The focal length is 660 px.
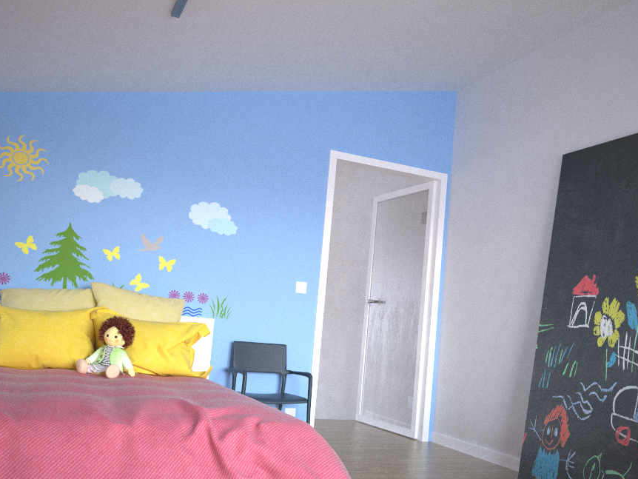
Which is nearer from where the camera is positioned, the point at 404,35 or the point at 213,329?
the point at 404,35

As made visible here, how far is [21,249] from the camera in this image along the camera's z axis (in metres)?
4.04

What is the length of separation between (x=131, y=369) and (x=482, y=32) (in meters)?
2.85

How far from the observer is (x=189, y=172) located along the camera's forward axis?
177 inches

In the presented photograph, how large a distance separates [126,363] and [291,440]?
1.37 m

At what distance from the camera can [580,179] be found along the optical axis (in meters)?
3.91

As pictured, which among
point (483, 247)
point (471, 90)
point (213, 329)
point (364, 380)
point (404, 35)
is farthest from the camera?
point (364, 380)

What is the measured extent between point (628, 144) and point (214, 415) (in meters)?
2.70

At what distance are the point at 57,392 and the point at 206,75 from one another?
242 centimetres

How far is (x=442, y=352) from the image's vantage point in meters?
5.07

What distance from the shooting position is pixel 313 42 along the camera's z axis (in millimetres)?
3888

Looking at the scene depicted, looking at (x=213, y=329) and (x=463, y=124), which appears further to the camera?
(x=463, y=124)

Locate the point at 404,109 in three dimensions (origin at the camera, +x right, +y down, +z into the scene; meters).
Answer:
(0.67, -1.02, 5.20)

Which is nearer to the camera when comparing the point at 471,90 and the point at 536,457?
the point at 536,457

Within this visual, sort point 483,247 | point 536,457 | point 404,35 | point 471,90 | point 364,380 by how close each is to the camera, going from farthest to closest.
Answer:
point 364,380
point 471,90
point 483,247
point 404,35
point 536,457

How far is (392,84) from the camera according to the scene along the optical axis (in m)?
4.99

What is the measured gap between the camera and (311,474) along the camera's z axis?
225cm

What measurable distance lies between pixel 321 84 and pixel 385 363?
7.80 ft

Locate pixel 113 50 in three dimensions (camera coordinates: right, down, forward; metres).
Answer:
(-1.11, -1.01, 3.64)

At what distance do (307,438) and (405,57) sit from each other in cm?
281

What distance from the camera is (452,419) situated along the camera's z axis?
4.81 m

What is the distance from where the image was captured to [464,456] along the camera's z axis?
4.47m

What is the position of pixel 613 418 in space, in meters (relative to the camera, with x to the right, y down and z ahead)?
(1.50, 0.91, 3.25)
